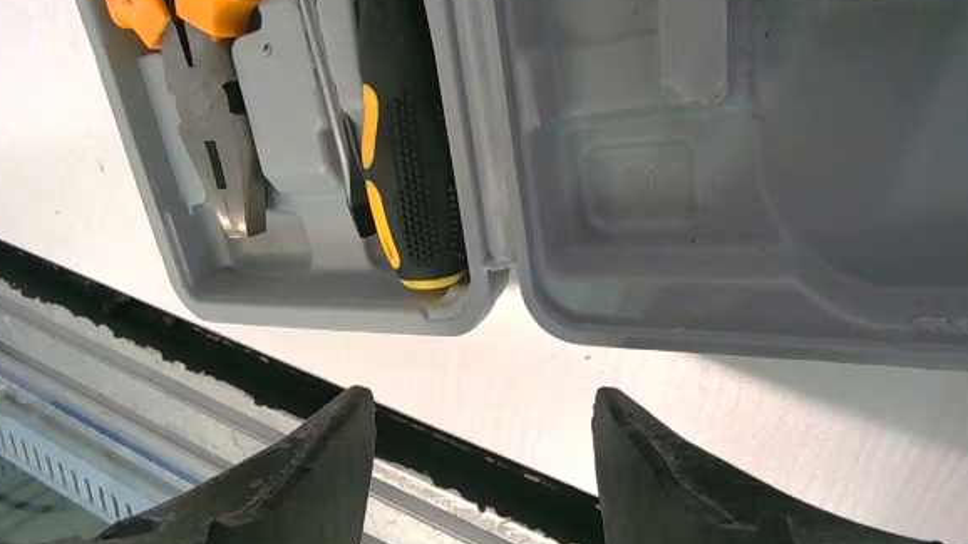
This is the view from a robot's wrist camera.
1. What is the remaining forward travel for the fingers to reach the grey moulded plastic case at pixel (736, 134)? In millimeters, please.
33 mm
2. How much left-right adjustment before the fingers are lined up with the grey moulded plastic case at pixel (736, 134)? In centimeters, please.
5.3 cm right
